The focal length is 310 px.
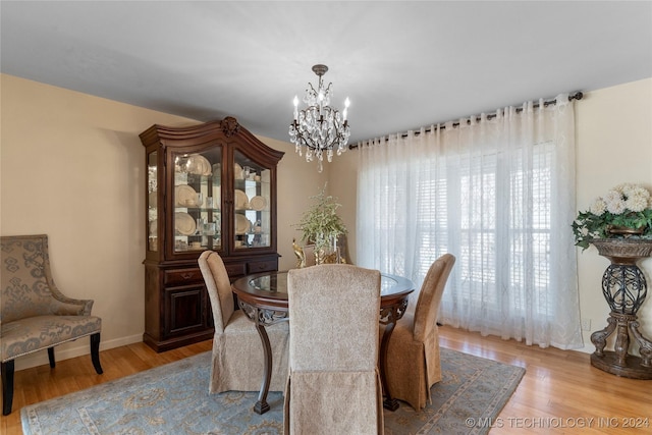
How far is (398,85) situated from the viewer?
2736 mm

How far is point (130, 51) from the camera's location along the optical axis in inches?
85.2

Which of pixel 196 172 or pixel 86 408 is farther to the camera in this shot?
pixel 196 172

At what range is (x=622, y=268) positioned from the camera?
2580 mm

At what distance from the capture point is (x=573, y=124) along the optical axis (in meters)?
2.95

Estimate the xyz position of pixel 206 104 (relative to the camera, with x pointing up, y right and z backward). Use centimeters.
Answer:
(115, -122, -319)

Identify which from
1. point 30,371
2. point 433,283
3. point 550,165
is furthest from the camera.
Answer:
point 550,165

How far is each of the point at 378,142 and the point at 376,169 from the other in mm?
398

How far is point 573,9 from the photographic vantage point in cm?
175

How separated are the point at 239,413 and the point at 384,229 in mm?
2900

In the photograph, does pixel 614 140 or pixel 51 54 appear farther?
pixel 614 140

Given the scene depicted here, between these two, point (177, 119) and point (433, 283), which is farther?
point (177, 119)

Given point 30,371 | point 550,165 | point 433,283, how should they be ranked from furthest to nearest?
point 550,165 > point 30,371 > point 433,283

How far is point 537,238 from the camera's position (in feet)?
10.2

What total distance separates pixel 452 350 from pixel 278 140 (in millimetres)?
3442

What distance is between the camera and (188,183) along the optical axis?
3279 millimetres

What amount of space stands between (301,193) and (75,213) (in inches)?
108

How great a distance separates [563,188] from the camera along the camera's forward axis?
2955 mm

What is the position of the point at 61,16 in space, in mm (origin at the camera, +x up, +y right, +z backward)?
(1153, -1519, -1800)

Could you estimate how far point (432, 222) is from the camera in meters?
3.86

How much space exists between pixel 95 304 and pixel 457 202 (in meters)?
3.92

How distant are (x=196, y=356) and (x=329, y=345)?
6.24 ft

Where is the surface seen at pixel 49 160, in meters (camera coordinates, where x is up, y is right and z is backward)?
(0.50, -2.40, -2.72)
